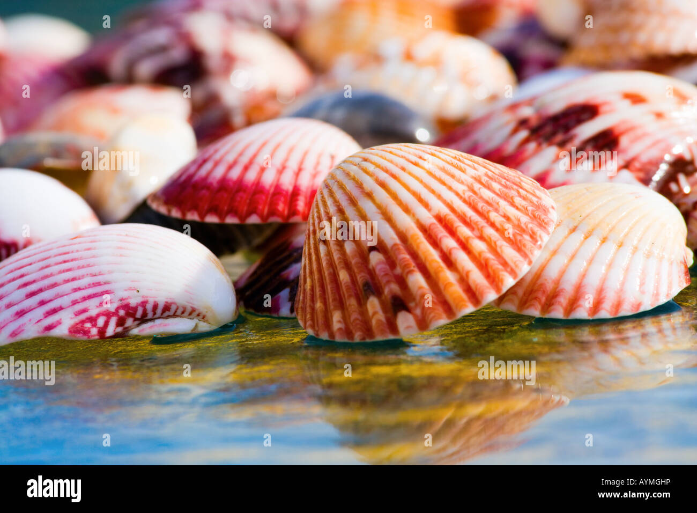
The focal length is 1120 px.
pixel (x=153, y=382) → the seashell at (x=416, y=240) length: 35 mm
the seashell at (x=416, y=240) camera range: 133 mm
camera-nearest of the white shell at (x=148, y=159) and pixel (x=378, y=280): Pixel (x=378, y=280)
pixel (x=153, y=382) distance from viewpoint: 127 mm
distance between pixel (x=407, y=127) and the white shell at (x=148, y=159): 45 mm
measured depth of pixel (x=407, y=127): 196 mm
